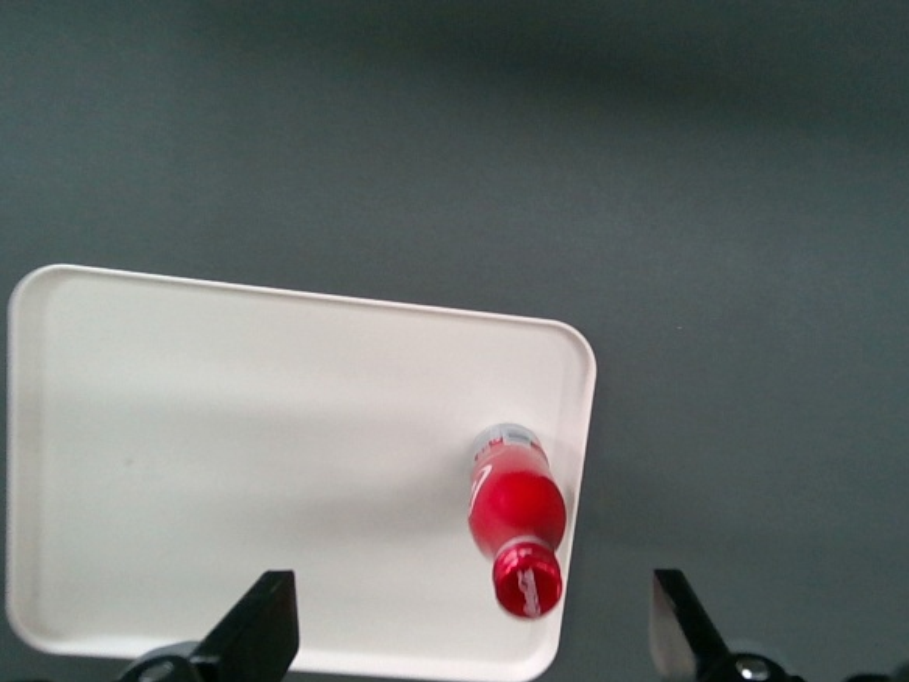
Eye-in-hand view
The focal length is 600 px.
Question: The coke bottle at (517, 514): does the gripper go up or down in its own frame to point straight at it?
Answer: down

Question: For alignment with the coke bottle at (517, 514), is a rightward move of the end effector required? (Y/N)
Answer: Y

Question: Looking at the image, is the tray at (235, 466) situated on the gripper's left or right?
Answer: left

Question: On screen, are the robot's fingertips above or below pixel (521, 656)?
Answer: above

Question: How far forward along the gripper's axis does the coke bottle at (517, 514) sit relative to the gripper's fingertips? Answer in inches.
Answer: approx. 4.8 inches

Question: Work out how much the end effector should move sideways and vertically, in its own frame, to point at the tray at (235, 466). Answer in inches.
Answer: 7.0 inches to the left, then 1.7 inches down

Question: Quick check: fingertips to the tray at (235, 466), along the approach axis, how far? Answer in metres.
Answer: approx. 0.252 metres

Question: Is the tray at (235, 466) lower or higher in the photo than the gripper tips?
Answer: higher

